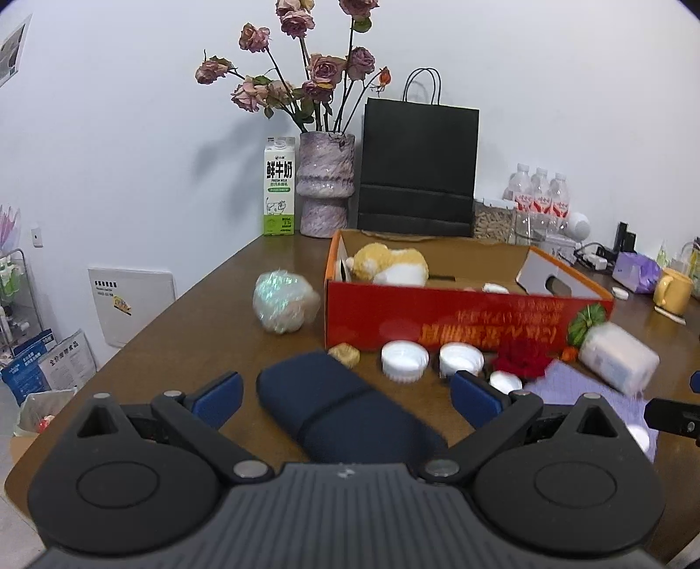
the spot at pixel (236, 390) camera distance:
13 cm
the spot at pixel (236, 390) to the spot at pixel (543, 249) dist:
77 cm
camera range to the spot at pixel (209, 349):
30 cm
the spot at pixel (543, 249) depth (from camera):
68 cm
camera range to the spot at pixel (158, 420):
8 cm
